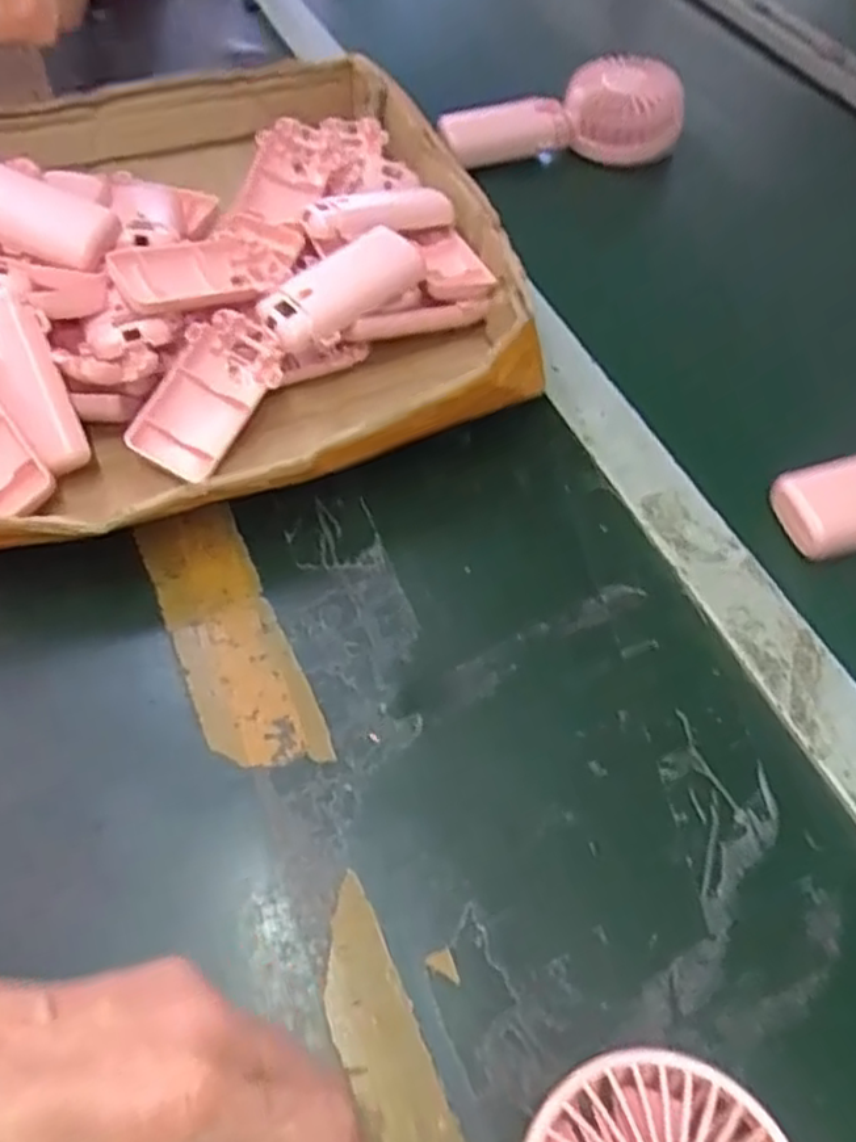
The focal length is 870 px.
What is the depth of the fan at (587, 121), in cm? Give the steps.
Edge pixels: (438, 120), (684, 115)
True size ≈ 18.7 cm
Size in the image = √((684 − 438)² + (120 − 115)²) = 246 px
Distance from the camera = focal length × true size / size in the image = 870 × 18.7 / 246 = 66.1 cm
